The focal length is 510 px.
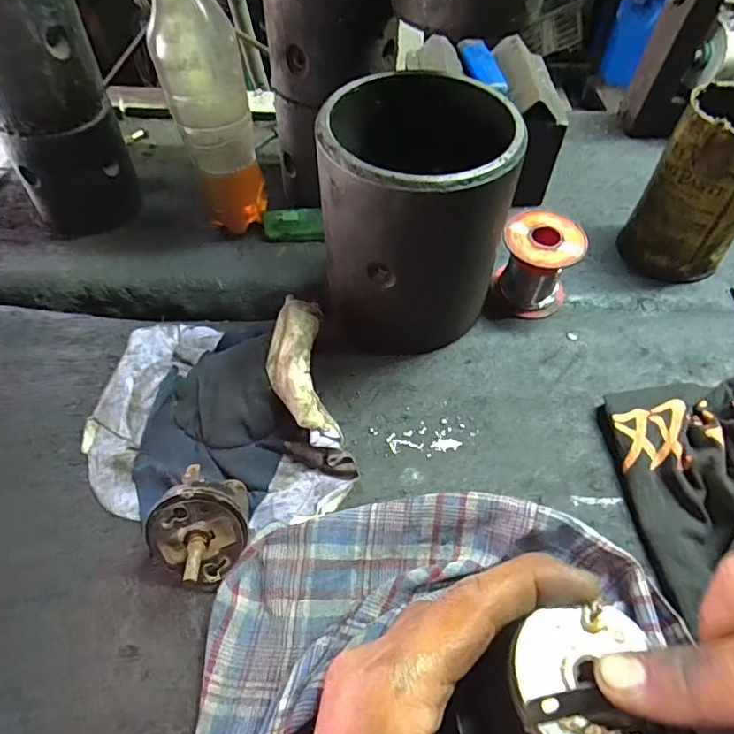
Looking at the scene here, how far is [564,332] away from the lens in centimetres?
35.4

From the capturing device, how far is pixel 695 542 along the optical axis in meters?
0.265

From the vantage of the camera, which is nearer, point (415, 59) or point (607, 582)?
point (607, 582)

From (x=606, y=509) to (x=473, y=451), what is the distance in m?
0.080

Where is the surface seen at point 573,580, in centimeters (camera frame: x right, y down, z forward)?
(7.1, 7.4, 17.4)

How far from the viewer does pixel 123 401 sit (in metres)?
0.321

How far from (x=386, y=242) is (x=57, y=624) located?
0.252 meters

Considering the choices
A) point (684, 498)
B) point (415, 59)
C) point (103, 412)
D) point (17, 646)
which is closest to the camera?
point (17, 646)

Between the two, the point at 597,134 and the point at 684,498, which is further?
the point at 597,134

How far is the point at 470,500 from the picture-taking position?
260 mm

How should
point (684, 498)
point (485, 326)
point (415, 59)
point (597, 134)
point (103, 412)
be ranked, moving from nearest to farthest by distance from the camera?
point (684, 498), point (103, 412), point (485, 326), point (415, 59), point (597, 134)

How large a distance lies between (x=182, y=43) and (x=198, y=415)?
22.4 cm

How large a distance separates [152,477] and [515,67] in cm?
40.4

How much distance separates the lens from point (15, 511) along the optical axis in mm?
286

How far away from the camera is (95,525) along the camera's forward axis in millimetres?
281

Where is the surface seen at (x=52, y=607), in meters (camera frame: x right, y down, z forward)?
(-0.157, 0.120, 0.259)

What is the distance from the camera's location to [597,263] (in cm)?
39.9

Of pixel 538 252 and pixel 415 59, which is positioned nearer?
pixel 538 252

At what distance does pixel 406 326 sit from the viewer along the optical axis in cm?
31.7

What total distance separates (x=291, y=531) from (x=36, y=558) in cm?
13.5

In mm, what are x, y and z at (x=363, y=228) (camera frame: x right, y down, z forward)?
(-1, -72, 269)

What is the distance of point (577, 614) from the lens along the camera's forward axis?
0.569ft

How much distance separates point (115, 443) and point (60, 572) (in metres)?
0.073
